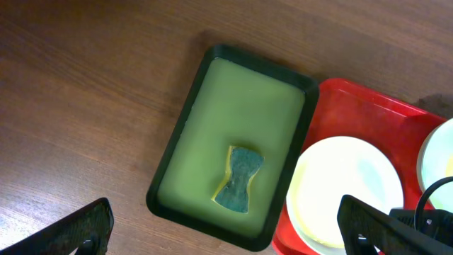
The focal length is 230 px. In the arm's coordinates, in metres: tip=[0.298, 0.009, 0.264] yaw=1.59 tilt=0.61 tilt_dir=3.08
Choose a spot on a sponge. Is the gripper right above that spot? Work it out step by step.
Sponge: at (244, 159)
Spot straight below the gripper: (215, 175)
Gap right in the picture ≈ 0.045 m
Gap up in the picture ≈ 0.026 m
Picture right, in the arm's axes = (cos(yaw), sin(yaw)) = (cos(1.59), sin(1.59)) = (-0.019, 1.000)
Picture up, in the arm's axes = (-sin(yaw), cos(yaw)) = (-1.000, -0.019)
Move = gap right × picture right + gap up × picture up = 0.045 × (-0.019, 1.000) + 0.026 × (-1.000, -0.019) = (-0.027, 0.045) m
New position = tip + move = (0.298, 0.009) + (-0.027, 0.045) = (0.271, 0.054) m
Length of the move = √((-0.027)² + 0.045²) = 0.052 m
Lined up (within 0.02 m)? 0.052 ≥ 0.02, so no
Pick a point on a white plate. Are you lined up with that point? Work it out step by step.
White plate: at (343, 167)
Spot straight below the gripper: (215, 175)
Gap right in the picture ≈ 0.211 m
Gap up in the picture ≈ 0.016 m
Picture right, in the arm's axes = (cos(yaw), sin(yaw)) = (cos(1.59), sin(1.59)) = (-0.019, 1.000)
Picture up, in the arm's axes = (-sin(yaw), cos(yaw)) = (-1.000, -0.019)
Move = gap right × picture right + gap up × picture up = 0.211 × (-0.019, 1.000) + 0.016 × (-1.000, -0.019) = (-0.020, 0.211) m
New position = tip + move = (0.298, 0.009) + (-0.020, 0.211) = (0.278, 0.220) m
Length of the move = √((-0.020)² + 0.211²) = 0.212 m
Lined up (within 0.02 m)? 0.212 ≥ 0.02, so no
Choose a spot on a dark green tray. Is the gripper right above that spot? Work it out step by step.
Dark green tray: at (230, 53)
Spot straight below the gripper: (215, 175)
Gap right in the picture ≈ 0.020 m
Gap up in the picture ≈ 0.195 m
Picture right, in the arm's axes = (cos(yaw), sin(yaw)) = (cos(1.59), sin(1.59)) = (-0.019, 1.000)
Picture up, in the arm's axes = (-sin(yaw), cos(yaw)) = (-1.000, -0.019)
Move = gap right × picture right + gap up × picture up = 0.020 × (-0.019, 1.000) + 0.195 × (-1.000, -0.019) = (-0.195, 0.016) m
New position = tip + move = (0.298, 0.009) + (-0.195, 0.016) = (0.103, 0.025) m
Length of the move = √((-0.195)² + 0.016²) = 0.196 m
Lined up (within 0.02 m)? 0.196 ≥ 0.02, so no
